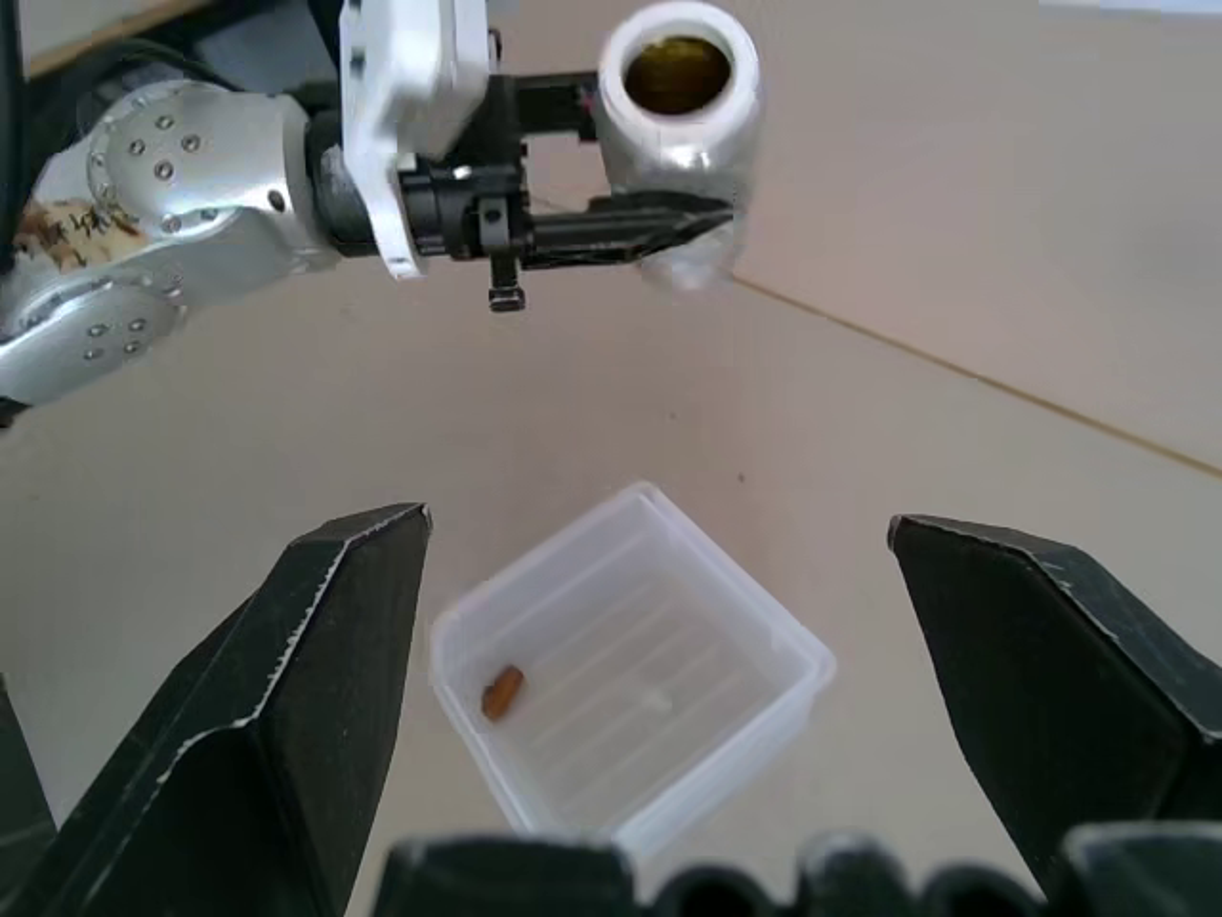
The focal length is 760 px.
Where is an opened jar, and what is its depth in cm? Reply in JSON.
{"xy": [682, 86], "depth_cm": 22.4}
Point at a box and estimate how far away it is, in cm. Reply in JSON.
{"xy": [774, 640], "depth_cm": 26.9}
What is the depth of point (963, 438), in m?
0.310
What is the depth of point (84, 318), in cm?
22.8
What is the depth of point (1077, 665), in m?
0.068
